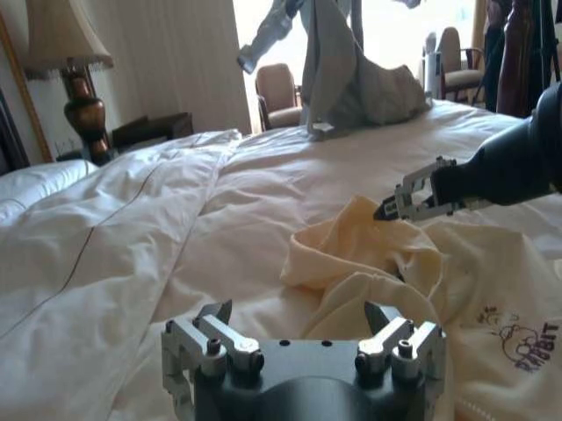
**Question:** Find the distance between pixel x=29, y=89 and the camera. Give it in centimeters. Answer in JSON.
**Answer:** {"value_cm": 157.8}

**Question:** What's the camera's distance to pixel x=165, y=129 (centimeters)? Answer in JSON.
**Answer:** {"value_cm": 241.5}

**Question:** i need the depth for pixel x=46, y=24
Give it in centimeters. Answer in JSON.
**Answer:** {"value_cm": 151.9}

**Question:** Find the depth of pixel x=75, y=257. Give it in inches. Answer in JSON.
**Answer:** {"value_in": 20.3}

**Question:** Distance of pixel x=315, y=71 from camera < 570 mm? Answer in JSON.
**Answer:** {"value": false}

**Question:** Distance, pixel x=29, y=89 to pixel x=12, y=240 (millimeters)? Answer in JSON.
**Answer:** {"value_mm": 1415}

